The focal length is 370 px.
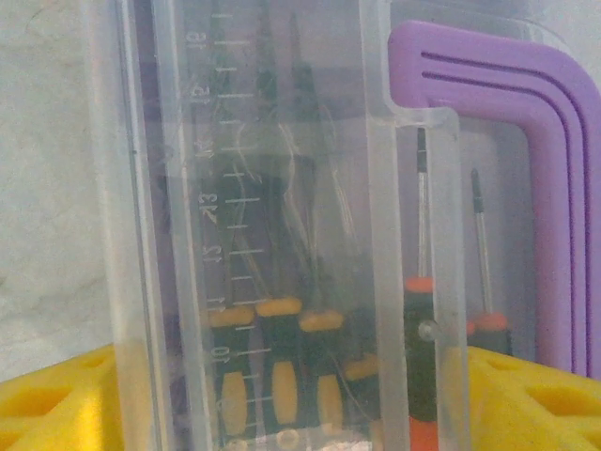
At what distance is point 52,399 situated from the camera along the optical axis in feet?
0.23

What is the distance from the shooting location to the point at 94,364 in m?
0.08

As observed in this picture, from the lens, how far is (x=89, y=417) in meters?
0.07

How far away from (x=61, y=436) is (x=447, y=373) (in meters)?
0.08

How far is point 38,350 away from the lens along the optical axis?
185 millimetres

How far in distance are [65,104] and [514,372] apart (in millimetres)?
210

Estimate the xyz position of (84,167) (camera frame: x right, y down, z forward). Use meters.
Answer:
(-0.106, -0.030, 0.183)

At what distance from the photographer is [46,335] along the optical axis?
185 millimetres

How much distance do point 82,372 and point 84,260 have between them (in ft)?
0.42

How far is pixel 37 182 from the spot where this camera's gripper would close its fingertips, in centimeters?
16.6

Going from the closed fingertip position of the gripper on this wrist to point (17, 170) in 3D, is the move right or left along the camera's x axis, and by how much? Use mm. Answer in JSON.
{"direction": "left", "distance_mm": 137}

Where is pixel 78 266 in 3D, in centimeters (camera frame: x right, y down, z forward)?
(-11.0, 2.0, 18.6)

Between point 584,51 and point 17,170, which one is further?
point 584,51

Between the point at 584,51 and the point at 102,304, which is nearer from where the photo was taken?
the point at 102,304

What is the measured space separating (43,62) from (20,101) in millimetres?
22

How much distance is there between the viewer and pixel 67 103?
0.18 metres

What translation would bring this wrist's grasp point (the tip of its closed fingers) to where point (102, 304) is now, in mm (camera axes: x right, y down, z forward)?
(-100, 5, 96)

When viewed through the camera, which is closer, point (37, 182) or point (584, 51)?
point (37, 182)

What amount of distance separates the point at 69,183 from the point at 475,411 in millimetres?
194

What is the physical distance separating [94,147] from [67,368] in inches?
5.44

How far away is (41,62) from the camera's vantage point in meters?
0.18

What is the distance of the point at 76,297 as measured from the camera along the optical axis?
18.6 centimetres

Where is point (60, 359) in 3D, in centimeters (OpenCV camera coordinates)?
(-12.0, 6.8, 18.7)

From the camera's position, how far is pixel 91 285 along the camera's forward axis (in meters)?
0.19
